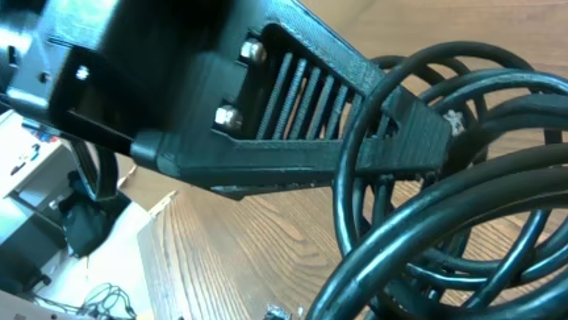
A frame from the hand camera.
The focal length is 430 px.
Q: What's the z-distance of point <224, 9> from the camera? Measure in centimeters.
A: The depth is 12.5 cm.
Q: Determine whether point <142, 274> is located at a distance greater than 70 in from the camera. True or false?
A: false
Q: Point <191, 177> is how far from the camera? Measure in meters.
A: It's 0.122 m away.
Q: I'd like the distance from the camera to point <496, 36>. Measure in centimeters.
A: Around 63.5 cm.
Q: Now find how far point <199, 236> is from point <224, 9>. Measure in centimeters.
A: Somewhere around 69.4 cm.
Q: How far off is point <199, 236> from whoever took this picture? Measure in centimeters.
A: Roughly 78.1 cm from the viewpoint.
